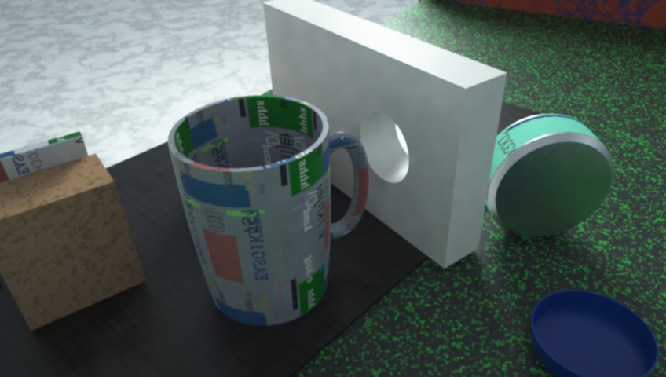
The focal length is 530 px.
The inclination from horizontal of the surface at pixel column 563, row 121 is 9 deg.
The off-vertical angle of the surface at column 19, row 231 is 0 deg.
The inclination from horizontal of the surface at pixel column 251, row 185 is 90 deg.
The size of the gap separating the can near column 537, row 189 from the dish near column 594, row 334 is 59mm.
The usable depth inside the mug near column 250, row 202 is 108mm.
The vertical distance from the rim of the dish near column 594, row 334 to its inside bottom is 10mm.
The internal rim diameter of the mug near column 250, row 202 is 81mm.
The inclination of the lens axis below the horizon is 35 deg.
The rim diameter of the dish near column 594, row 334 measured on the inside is 64mm.
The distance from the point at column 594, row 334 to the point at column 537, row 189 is 97mm.
